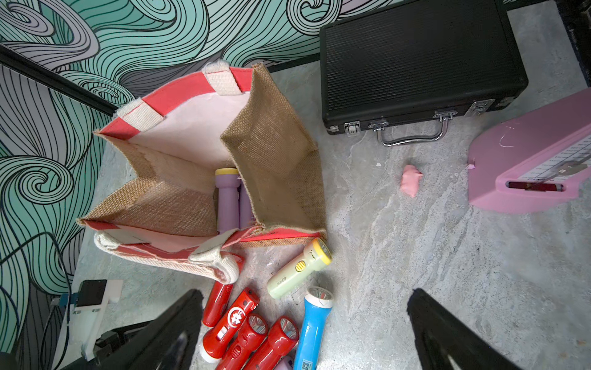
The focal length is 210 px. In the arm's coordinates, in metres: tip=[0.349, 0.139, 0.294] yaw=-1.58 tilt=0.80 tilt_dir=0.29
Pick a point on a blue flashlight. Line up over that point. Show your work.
Blue flashlight: pixel (319, 297)
Spot straight below the gripper: (349, 264)
Error right in the picture ~ -0.046 m
Error up in the picture ~ -0.044 m
Picture right, in the arm's axes = (cos(yaw), sin(yaw)) = (cos(-1.58), sin(-1.58)) = (-0.009, -1.000)
Picture up, in the arm's axes = (-sin(yaw), cos(yaw)) = (1.000, -0.009)
Move = error right * picture right + error up * picture up = -0.046 * (-0.009, -1.000) + (-0.044) * (1.000, -0.009) = (-0.044, 0.046) m
Goal = tip + move = (0.349, 0.139) + (-0.044, 0.046) = (0.305, 0.185) m
Length of the move = sqrt((-0.044)**2 + 0.046**2) = 0.064 m
Lined up before the move (within 0.02 m)? 0.064 >= 0.02, so no
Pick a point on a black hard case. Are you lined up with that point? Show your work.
Black hard case: pixel (417, 58)
Spot straight below the gripper: (349, 264)
Error right in the picture ~ 0.137 m
Error up in the picture ~ 0.313 m
Picture right, in the arm's axes = (cos(yaw), sin(yaw)) = (cos(-1.58), sin(-1.58)) = (-0.009, -1.000)
Picture up, in the arm's axes = (-sin(yaw), cos(yaw)) = (1.000, -0.009)
Move = error right * picture right + error up * picture up = 0.137 * (-0.009, -1.000) + 0.313 * (1.000, -0.009) = (0.312, -0.140) m
Goal = tip + move = (0.349, 0.139) + (0.312, -0.140) = (0.661, -0.001) m
Length of the move = sqrt(0.312**2 + (-0.140)**2) = 0.342 m
Lined up (within 0.02 m)? 0.342 >= 0.02, so no
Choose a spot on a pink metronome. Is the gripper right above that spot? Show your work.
Pink metronome: pixel (530, 157)
Spot straight below the gripper: (349, 264)
Error right in the picture ~ 0.210 m
Error up in the picture ~ 0.113 m
Picture right, in the arm's axes = (cos(yaw), sin(yaw)) = (cos(-1.58), sin(-1.58)) = (-0.009, -1.000)
Picture up, in the arm's axes = (-sin(yaw), cos(yaw)) = (1.000, -0.009)
Move = error right * picture right + error up * picture up = 0.210 * (-0.009, -1.000) + 0.113 * (1.000, -0.009) = (0.111, -0.211) m
Goal = tip + move = (0.349, 0.139) + (0.111, -0.211) = (0.460, -0.072) m
Length of the move = sqrt(0.111**2 + (-0.211)**2) = 0.238 m
Lined up (within 0.02 m)? 0.238 >= 0.02, so no
